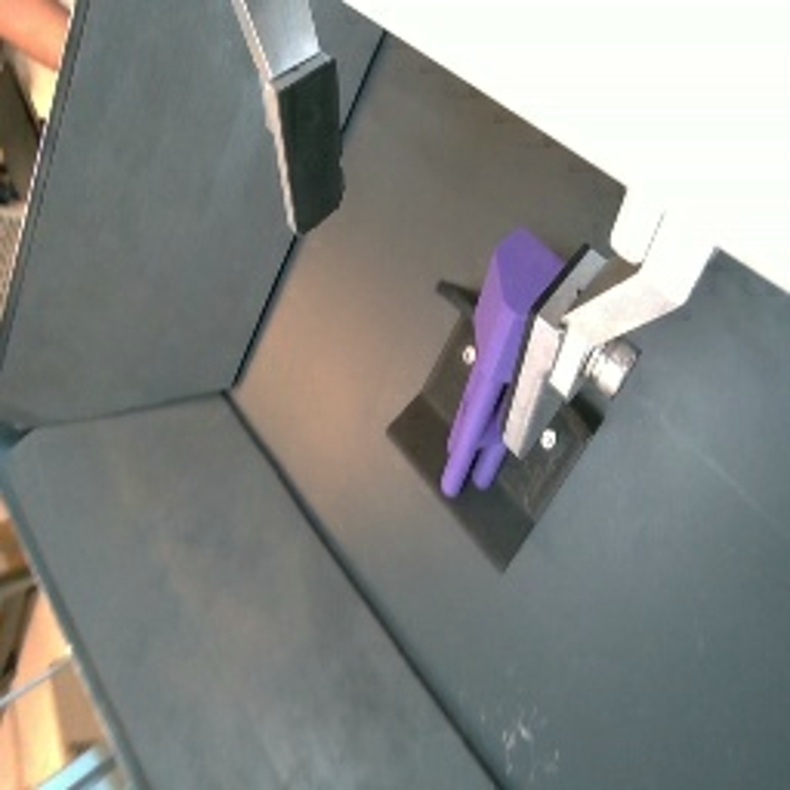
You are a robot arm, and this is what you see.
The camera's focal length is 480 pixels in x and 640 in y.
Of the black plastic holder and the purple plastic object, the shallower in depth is the purple plastic object.
